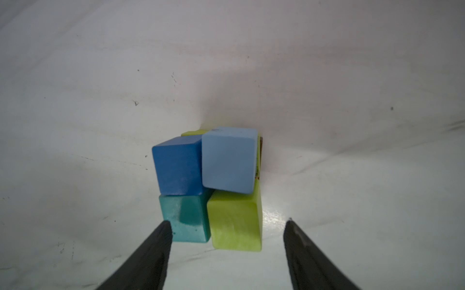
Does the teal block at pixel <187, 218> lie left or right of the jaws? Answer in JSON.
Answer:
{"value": "left"}
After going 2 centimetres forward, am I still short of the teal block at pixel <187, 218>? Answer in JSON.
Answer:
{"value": false}
